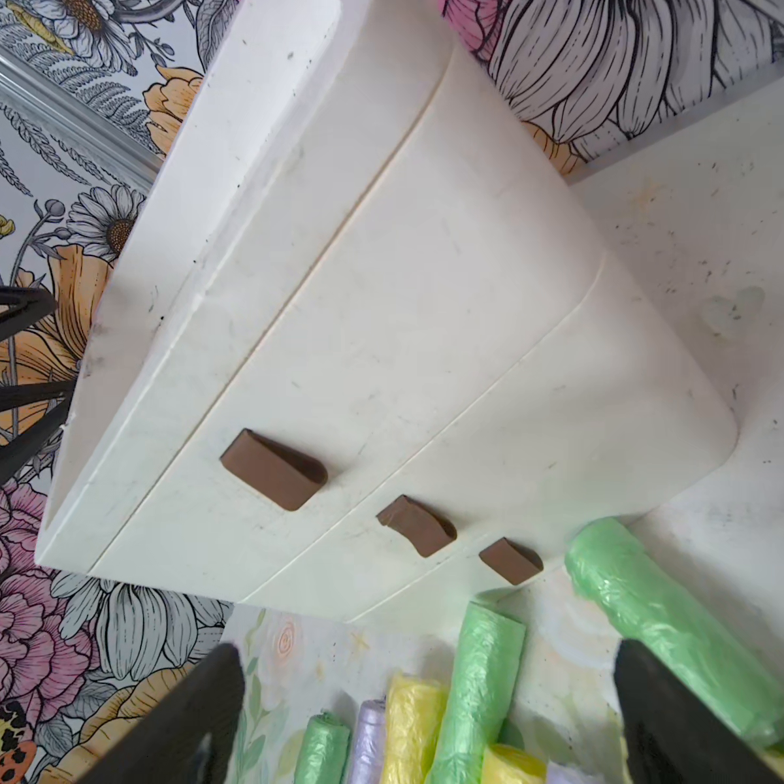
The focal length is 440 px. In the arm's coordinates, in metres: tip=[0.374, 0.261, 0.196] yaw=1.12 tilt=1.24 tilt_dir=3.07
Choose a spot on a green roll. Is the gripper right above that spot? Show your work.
Green roll: pixel (480, 679)
Spot straight below the gripper: (728, 705)
Offset right in the image ~ -0.119 m
Offset up in the image ~ 0.015 m
Image right, in the arm's axes = (cos(yaw), sin(yaw)) = (cos(1.12), sin(1.12)) = (0.436, 0.900)
Image up, in the arm's axes = (-sin(yaw), cos(yaw)) = (-0.900, 0.436)
Move = offset right * image right + offset up * image up = -0.119 * (0.436, 0.900) + 0.015 * (-0.900, 0.436) = (-0.065, -0.101) m
Goal = tip + move = (0.374, 0.261) + (-0.065, -0.101) = (0.309, 0.160) m
Distance to move = sqrt((-0.065)**2 + (-0.101)**2) = 0.120 m
Lined up (within 0.02 m)? 0.120 >= 0.02, so no
